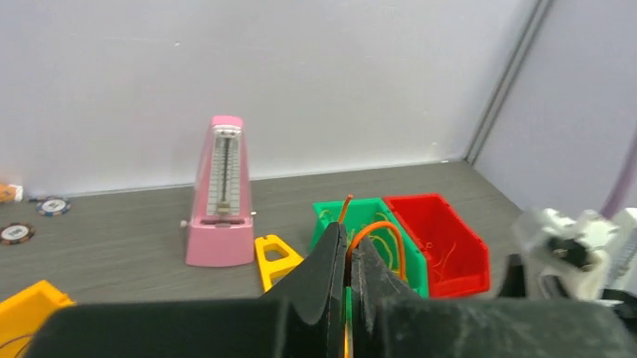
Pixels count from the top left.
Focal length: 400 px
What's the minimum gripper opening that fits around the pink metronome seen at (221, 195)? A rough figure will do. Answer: The pink metronome seen at (221, 195): about 70 millimetres.
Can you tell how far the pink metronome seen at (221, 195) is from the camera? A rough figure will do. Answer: Depth: 521 millimetres.
